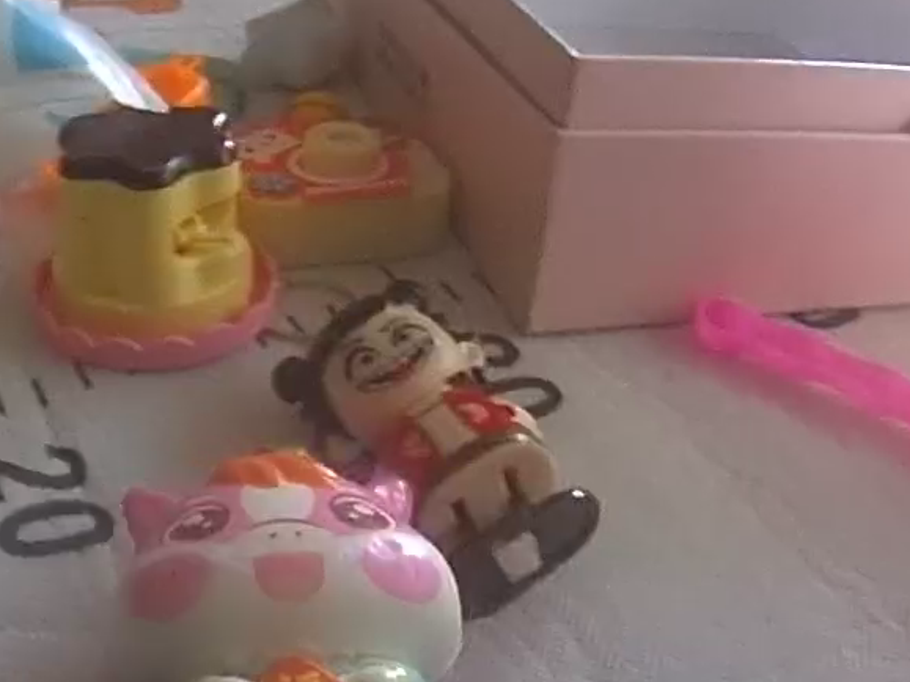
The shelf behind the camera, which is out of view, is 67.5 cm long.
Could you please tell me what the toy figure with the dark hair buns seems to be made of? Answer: It seems to be made of moulded plastic.
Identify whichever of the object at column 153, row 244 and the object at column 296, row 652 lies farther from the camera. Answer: object at column 153, row 244
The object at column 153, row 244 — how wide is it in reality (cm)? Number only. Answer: 4.3
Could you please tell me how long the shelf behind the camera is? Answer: 67.5 cm
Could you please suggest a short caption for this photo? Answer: Colourful toys beside a pink box
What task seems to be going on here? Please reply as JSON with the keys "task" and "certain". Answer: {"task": "possibly sorting or picking up small toys near a box", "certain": false}
